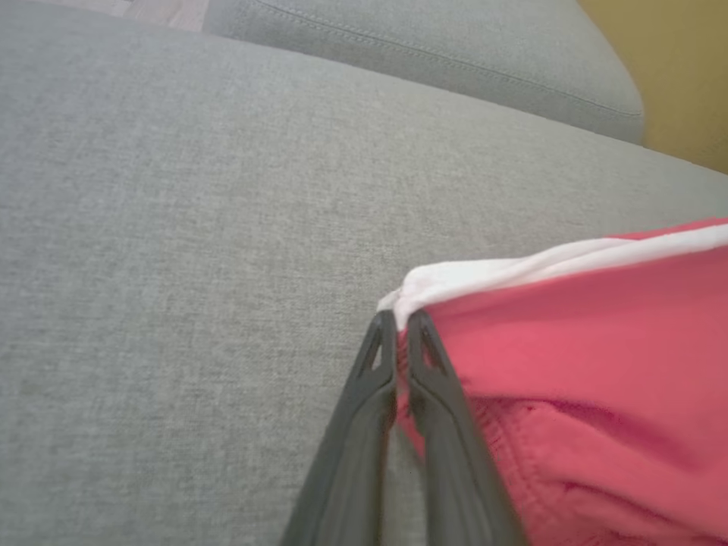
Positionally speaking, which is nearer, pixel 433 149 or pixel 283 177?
pixel 283 177

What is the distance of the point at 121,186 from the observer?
0.482 feet

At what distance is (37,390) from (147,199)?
0.239ft

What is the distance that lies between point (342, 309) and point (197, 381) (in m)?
0.051

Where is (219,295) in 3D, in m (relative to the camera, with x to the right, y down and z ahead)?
(-0.048, 0.008, 0.128)

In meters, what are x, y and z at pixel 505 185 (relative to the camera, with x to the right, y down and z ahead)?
(0.079, -0.049, 0.201)

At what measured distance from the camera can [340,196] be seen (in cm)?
16.7

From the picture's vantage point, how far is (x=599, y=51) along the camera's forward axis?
0.479 meters

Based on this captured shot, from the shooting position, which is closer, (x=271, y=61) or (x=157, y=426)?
(x=157, y=426)

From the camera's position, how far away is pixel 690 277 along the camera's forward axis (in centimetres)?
15.6

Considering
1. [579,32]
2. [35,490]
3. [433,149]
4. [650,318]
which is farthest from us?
[579,32]

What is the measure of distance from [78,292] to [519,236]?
0.176 metres

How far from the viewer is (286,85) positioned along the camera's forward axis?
0.217 meters

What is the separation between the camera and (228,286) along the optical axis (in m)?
0.131

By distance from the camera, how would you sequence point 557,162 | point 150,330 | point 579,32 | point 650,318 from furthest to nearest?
point 579,32, point 557,162, point 650,318, point 150,330

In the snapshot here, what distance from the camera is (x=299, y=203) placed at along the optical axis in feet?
0.523

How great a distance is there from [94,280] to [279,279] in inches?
2.22

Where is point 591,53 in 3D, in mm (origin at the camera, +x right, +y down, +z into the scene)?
(297, -288, 459)

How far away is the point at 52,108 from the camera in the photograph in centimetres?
16.5

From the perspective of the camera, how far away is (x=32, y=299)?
0.116 m

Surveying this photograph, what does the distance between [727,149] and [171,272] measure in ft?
2.142

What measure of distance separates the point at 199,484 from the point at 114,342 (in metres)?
0.049

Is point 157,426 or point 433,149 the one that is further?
point 433,149
